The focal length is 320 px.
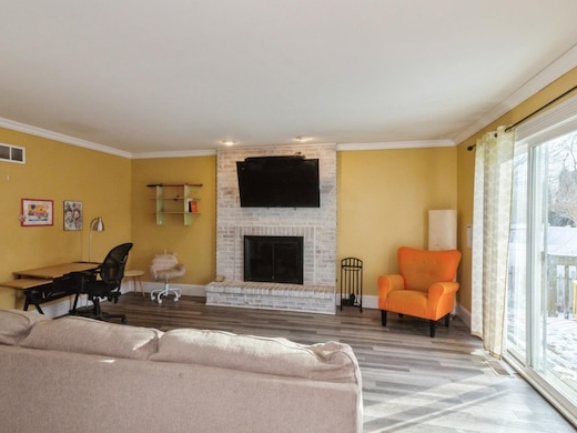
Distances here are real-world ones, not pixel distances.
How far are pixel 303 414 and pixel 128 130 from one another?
4.20 meters

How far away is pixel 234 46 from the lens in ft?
6.79

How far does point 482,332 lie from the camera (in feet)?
12.1

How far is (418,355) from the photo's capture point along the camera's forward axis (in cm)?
333

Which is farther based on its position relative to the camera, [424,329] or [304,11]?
[424,329]

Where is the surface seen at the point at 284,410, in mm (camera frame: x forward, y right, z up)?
(1063, -15, -642)

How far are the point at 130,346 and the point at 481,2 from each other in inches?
91.2

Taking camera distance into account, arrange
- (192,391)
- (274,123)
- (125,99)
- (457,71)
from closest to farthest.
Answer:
(192,391), (457,71), (125,99), (274,123)

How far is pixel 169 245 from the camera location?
18.8 feet

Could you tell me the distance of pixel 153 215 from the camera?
5779 mm

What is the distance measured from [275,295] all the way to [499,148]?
11.1ft

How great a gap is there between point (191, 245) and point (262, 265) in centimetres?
137

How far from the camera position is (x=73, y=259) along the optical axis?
4.60 meters

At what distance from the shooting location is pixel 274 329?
4054mm

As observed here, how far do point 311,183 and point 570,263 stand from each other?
10.3 feet

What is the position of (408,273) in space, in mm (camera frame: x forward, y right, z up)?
(4489, 1635, -783)

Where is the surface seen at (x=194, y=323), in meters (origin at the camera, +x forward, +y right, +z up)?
(4.17, -1.25, -1.41)

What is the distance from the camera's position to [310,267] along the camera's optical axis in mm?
5231

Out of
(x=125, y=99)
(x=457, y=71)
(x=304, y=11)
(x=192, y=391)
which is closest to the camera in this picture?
(x=192, y=391)

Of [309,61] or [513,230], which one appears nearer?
[309,61]

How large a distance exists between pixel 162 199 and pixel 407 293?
425 cm

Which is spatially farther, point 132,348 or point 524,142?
point 524,142

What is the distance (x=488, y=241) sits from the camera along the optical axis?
11.1ft
